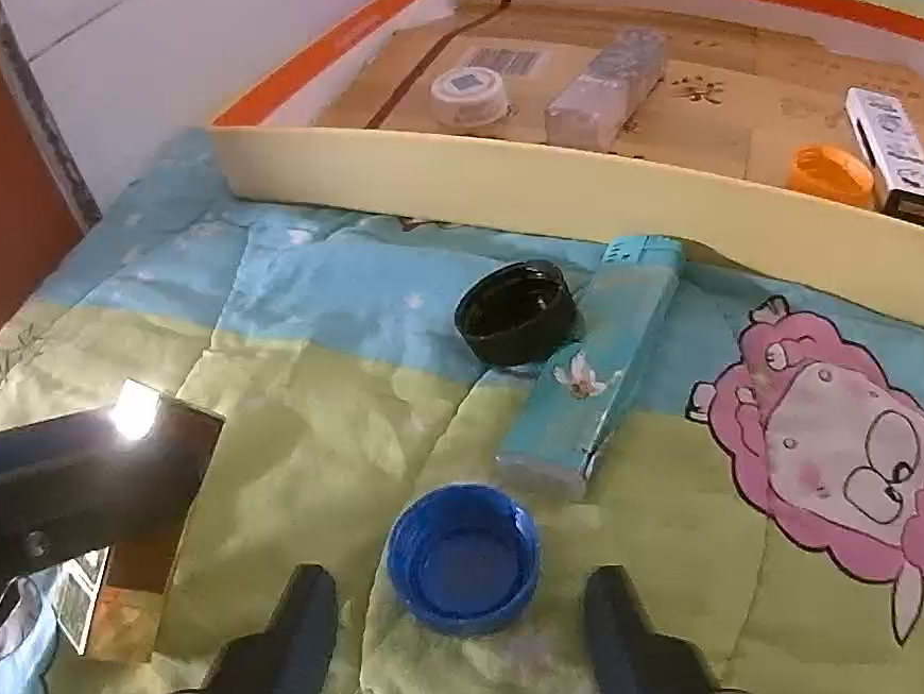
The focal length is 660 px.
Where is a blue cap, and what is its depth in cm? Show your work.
Pixel: (465, 558)
Edges: (409, 505), (520, 616)
Apparent size = sqrt((520 - 409)^2 + (616 - 505)^2) = 157 px
Actual size ≈ 3.1 cm
Distance from the camera = focal length * actual size / apparent size = 660 * 3.1 / 157 = 13.0 cm
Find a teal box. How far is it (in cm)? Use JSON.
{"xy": [588, 370], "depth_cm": 15.1}
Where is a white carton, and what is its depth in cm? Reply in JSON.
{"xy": [897, 152], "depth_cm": 19.0}
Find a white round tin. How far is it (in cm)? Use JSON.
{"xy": [468, 97], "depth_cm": 23.1}
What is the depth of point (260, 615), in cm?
13.5
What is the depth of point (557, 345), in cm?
16.0
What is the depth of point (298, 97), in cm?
25.0
